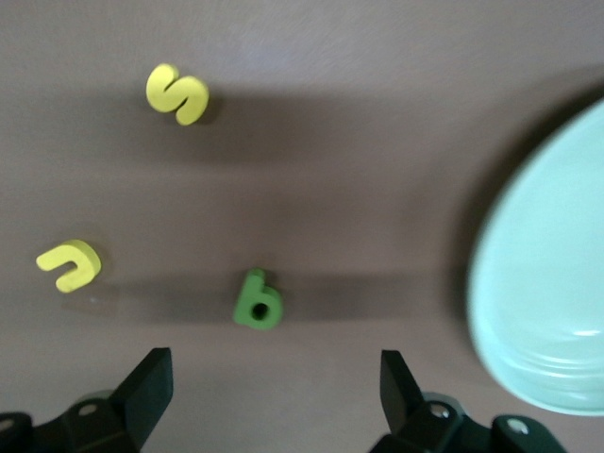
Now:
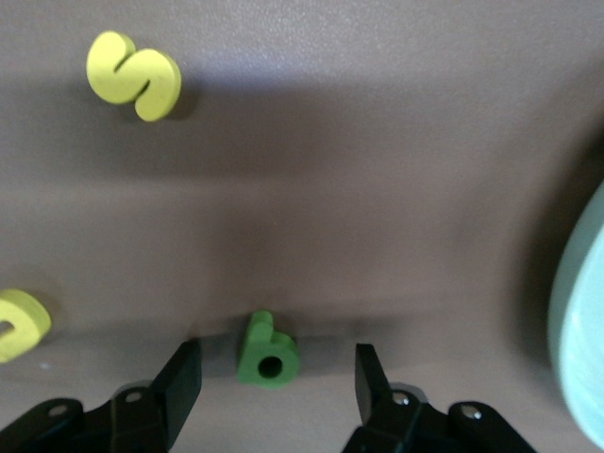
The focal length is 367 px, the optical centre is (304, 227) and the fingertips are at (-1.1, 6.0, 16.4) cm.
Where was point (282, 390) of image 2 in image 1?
[269, 332]
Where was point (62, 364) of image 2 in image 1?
[106, 300]
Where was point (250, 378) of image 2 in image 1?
[244, 320]
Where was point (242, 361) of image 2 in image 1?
[237, 306]
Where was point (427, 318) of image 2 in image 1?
[383, 285]
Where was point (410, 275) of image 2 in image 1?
[369, 250]
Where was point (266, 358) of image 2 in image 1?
[257, 305]
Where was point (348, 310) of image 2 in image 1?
[322, 273]
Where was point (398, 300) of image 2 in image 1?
[361, 269]
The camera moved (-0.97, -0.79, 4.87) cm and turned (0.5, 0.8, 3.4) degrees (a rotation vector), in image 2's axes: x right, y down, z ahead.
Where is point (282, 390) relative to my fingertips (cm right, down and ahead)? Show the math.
Match in image 1: (269, 332)
Lens distortion: small
Corrected for the turn = (269, 332) rotated by (-0.5, -0.8, -3.4) degrees = (270, 338)
Disparity in y = 338 - 390 = -52 px
Pixels from centre = 338 - 227 = 111 px
Depth = (focal length × move down - pixels from centre × move ahead) / disparity = (367 × (-0.79) - 111 × 4.87) / (-52) = (-289.93 - 540.57) / (-52) = -830.5 / (-52) = 16.0 cm
Right of the camera = (x - centre x) × depth / focal length = (282 - 304) × 16.0 / 367 = -1.0 cm
Down from the camera = (y - centre y) × depth / focal length = (390 - 227) × 16.0 / 367 = 7.1 cm
From the fingertips = (right, down, depth) - fingertips = (-1.0, 7.1, 16.0) - (-1.1, 6.0, 16.4) = (0.1, 1.1, -0.4) cm
Between the fingers? maybe
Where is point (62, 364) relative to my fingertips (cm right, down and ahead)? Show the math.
Match in image 1: (106, 300)
Lens distortion: small
Corrected for the turn = (106, 300) rotated by (-0.5, -0.8, -3.4) degrees = (104, 316)
Disparity in y = 316 - 364 = -48 px
Pixels from centre = 316 - 227 = 89 px
Depth = (focal length × move down - pixels from centre × move ahead) / disparity = (367 × (-0.79) - 89 × 4.87) / (-48) = (-289.93 - 433.43) / (-48) = -723.36 / (-48) = 15.1 cm
Right of the camera ≈ -10.1 cm
Down from the camera ≈ 5.7 cm
From the fingertips = (right, down, depth) - fingertips = (-10.1, 5.7, 15.1) - (-1.1, 6.0, 16.4) = (-9.0, -0.3, -1.3) cm
Between the fingers? no
